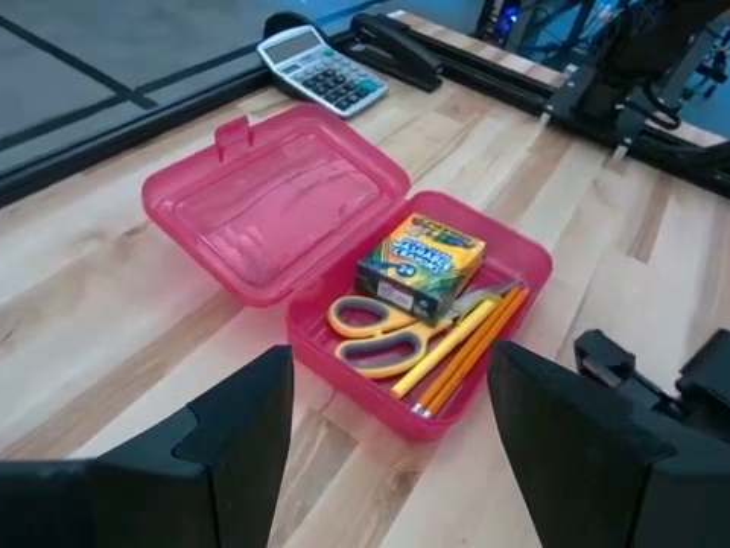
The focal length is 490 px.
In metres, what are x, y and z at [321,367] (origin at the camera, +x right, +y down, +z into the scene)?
(-0.030, 0.065, 0.341)

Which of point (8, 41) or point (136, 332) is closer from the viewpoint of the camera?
point (136, 332)

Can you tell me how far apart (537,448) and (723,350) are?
0.886 feet

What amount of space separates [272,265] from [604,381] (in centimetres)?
25.9

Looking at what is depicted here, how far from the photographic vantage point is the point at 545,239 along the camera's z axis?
1.682 feet

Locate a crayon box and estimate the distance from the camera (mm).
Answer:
(420,259), 398 mm

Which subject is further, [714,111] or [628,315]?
[714,111]

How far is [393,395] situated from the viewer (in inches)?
13.54

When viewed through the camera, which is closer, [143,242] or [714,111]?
[143,242]

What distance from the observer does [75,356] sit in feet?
1.070

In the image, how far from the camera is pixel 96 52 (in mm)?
2443

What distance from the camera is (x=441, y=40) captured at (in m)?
0.831

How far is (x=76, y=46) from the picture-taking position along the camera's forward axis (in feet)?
8.024

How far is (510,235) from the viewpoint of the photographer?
455 mm

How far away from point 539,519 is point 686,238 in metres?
0.584

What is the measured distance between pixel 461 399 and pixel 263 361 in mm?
288

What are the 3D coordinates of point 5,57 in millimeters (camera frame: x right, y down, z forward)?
(-1715, -1033, 2265)

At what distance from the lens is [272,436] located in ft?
0.274
